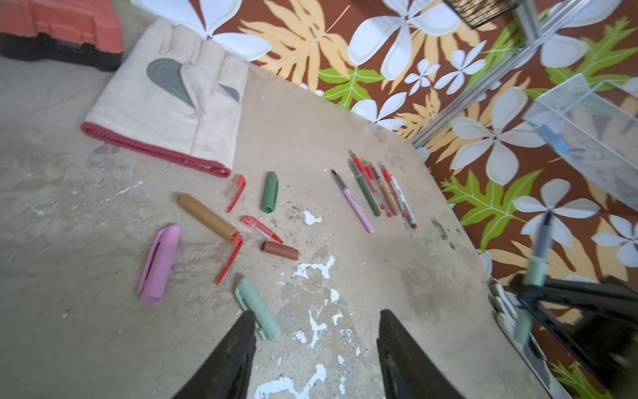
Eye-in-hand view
TCP lateral offset to the dark green pen: 3.2 in right
lens-to-dark green pen distance: 17.0 in
